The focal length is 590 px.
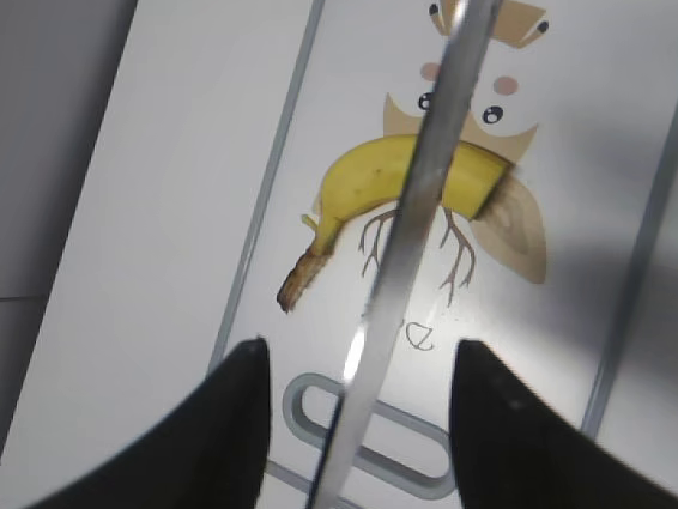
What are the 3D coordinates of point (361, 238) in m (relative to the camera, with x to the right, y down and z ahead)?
(0.013, -0.010, 0.357)

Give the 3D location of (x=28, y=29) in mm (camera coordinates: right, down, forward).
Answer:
(-209, -152, 396)

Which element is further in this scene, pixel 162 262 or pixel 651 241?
pixel 162 262

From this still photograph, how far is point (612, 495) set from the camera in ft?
0.227

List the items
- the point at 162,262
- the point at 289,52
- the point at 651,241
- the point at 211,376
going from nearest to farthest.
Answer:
the point at 211,376 < the point at 651,241 < the point at 289,52 < the point at 162,262

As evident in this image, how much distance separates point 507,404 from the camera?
97 mm

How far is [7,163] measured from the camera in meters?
0.414

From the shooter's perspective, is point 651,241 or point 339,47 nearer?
point 651,241

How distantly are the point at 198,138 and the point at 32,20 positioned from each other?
0.440ft

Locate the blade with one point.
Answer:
[418, 211]

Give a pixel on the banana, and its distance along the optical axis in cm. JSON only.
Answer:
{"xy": [364, 179], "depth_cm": 32.9}

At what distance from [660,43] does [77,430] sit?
45.0 centimetres

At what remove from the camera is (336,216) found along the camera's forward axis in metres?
0.346

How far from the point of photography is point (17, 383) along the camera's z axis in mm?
482

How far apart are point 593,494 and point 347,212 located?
0.279m

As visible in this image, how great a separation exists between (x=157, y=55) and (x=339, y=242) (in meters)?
0.197

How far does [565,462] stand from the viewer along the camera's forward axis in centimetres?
7.8

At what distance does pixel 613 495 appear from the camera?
0.227 feet

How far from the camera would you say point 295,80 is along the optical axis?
1.235ft
